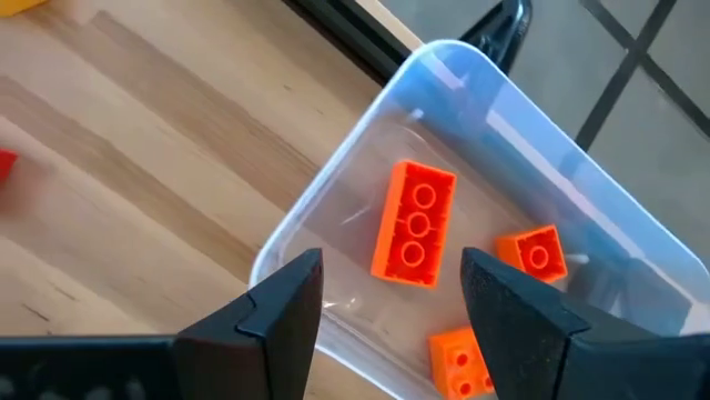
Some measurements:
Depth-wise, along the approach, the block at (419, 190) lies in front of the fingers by 9.4 cm.
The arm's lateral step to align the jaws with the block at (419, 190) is 2.2 cm to the right.
